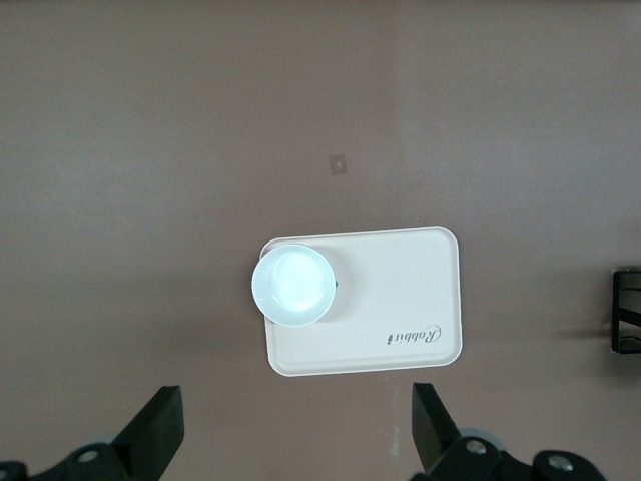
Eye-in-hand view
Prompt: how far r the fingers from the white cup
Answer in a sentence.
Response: It measures 42.9 cm.

